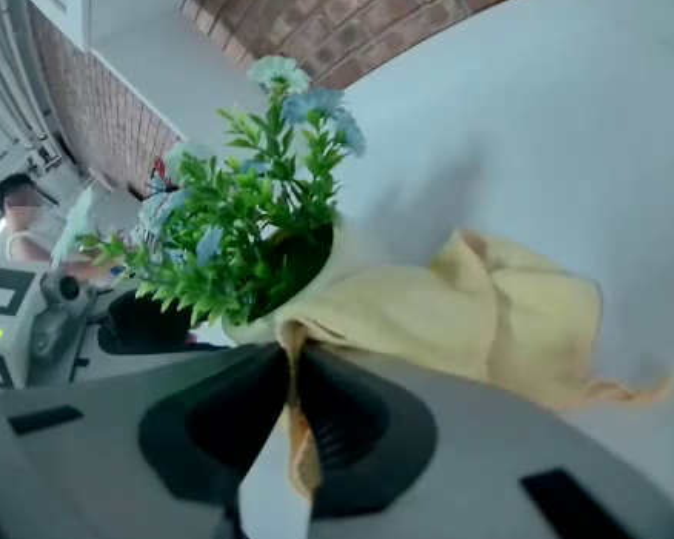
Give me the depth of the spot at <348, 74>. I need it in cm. approx. 41.9 cm
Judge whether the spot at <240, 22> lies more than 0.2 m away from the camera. yes
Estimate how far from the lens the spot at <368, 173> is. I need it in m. approx. 0.309 m
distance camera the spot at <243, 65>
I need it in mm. approx. 441 mm
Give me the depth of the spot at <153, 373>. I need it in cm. approx. 6.1 cm
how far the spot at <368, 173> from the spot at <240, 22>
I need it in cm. approx. 51.5 cm
